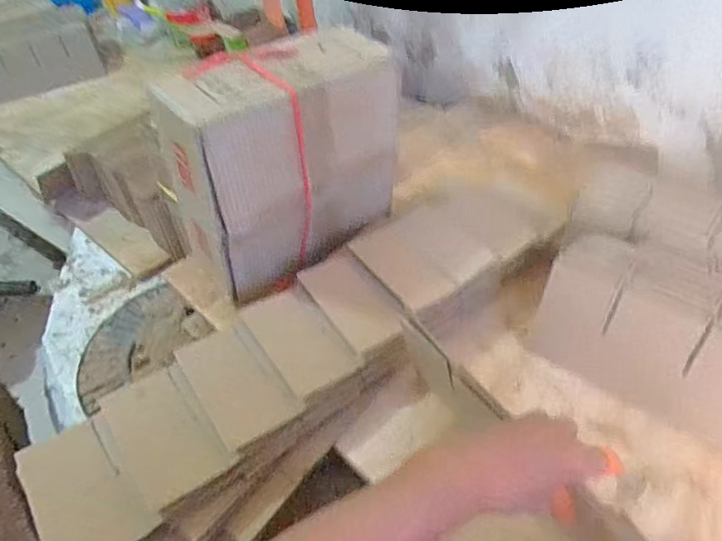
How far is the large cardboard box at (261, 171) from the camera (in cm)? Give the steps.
Edges: (161, 154), (399, 80)
Actual span ≈ 31.2 cm
Span in the image = √((399 − 161)² + (154 − 80)²) = 249 px
Focal length ≈ 520 px
Distance = focal length × actual span / span in the image = 520 × 31.2 / 249 = 65.2 cm
